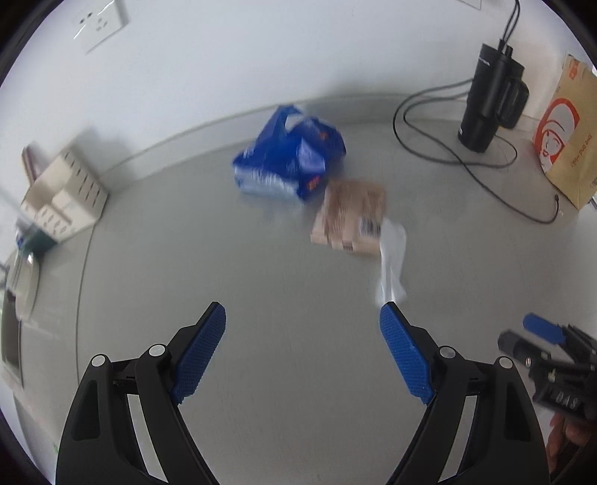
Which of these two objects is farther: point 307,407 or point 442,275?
point 442,275

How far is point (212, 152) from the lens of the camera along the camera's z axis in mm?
346

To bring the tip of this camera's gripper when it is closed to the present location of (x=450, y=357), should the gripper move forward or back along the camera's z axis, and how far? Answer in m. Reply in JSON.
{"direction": "back", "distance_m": 0.068}

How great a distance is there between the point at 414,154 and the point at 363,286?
0.227 m

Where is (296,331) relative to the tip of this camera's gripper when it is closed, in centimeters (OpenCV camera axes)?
(-0.3, 4.6, 7.7)

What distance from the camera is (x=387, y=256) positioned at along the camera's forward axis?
0.232m

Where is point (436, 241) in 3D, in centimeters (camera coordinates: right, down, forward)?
(15.9, -0.6, 23.4)

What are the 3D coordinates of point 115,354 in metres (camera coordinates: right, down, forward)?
(-0.240, 0.142, 0.203)

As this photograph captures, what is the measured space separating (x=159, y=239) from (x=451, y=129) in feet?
1.763

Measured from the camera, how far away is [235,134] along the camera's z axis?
0.336 meters

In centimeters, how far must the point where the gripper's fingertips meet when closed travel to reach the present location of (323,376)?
10.3

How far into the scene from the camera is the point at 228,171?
0.318 meters

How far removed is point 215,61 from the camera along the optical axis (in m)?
0.226

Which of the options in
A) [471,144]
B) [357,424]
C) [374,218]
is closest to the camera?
[357,424]

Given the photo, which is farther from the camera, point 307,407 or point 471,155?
point 471,155

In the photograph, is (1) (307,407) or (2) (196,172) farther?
(2) (196,172)

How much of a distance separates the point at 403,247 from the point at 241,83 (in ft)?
1.030

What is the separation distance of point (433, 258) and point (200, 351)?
0.240 meters

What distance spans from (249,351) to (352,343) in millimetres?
99

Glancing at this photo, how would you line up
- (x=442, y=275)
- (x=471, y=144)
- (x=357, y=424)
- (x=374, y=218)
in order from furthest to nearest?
(x=471, y=144), (x=374, y=218), (x=442, y=275), (x=357, y=424)

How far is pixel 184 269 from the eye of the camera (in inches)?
9.84

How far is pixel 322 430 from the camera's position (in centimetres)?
16.0

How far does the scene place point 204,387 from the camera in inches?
7.33

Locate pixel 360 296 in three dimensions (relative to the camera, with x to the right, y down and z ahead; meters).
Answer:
(0.060, 0.049, 0.217)

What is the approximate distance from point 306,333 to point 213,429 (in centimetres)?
14.4

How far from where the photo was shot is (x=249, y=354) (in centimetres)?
20.0

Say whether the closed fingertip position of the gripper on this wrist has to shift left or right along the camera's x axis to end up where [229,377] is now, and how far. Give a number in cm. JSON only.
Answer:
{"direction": "left", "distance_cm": 6.8}
